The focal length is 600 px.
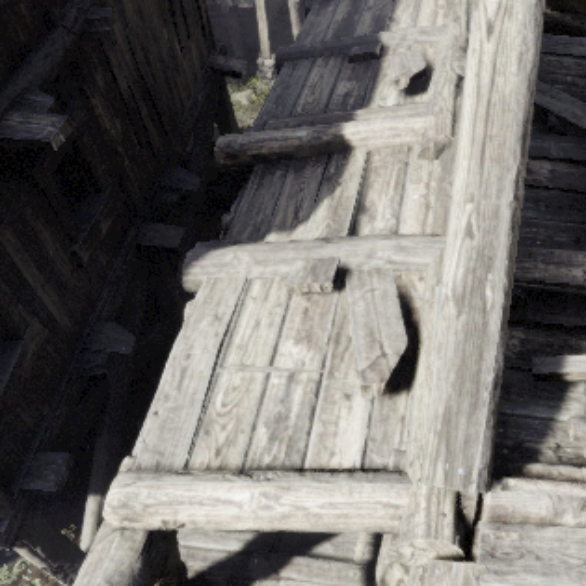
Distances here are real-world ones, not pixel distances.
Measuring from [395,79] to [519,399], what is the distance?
13.6ft

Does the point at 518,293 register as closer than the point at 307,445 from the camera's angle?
No

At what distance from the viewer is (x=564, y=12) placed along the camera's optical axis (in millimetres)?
9086

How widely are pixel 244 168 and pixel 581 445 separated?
4740mm

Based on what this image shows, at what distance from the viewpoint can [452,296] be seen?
354cm

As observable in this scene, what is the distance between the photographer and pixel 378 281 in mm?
4996

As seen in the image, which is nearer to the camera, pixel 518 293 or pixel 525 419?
pixel 525 419

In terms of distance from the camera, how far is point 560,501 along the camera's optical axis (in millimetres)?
3282

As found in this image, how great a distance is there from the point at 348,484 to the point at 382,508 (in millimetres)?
268

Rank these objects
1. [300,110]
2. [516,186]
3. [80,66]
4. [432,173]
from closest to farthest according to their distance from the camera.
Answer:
[516,186] < [432,173] < [300,110] < [80,66]

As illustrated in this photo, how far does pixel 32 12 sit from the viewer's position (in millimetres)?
7253

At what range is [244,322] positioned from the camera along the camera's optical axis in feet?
17.0

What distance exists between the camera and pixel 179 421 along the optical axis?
457cm

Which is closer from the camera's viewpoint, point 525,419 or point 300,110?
point 525,419

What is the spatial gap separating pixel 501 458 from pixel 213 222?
12102mm

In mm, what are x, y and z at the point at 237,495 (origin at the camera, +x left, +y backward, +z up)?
(343, -3897, -1343)

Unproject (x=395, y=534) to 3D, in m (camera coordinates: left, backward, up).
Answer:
(-0.70, -3.80, -1.64)

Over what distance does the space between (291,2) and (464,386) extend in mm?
20262

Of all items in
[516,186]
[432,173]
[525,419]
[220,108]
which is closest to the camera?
[516,186]

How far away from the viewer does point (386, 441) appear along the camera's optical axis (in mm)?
3988

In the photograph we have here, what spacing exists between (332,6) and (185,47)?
2925mm

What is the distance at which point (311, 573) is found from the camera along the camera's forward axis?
6104 millimetres

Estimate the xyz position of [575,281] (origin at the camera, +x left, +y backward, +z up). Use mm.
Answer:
(-2244, -4427, 89)
